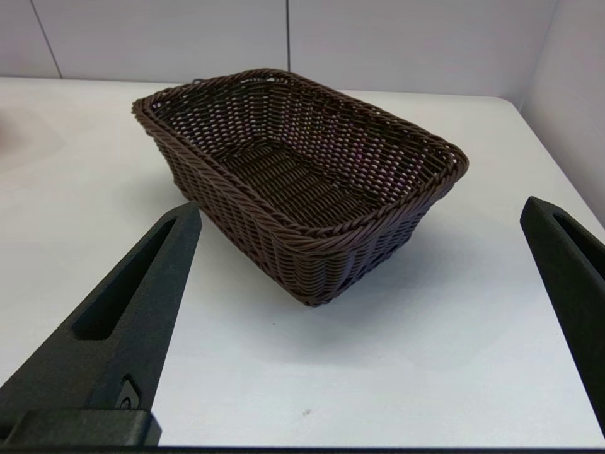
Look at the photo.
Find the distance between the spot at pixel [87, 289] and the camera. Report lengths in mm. 342
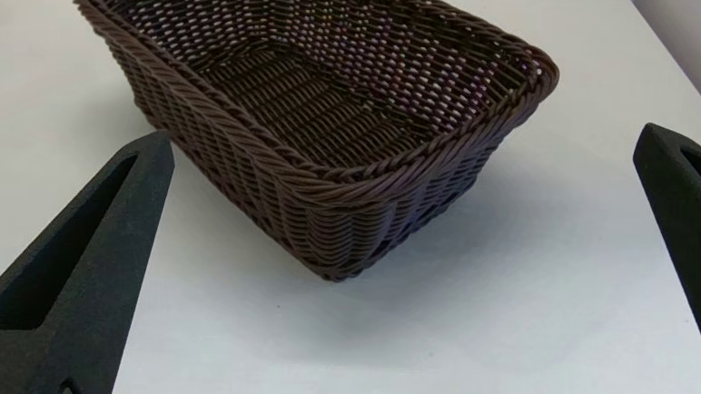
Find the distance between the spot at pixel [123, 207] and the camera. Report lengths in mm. 96
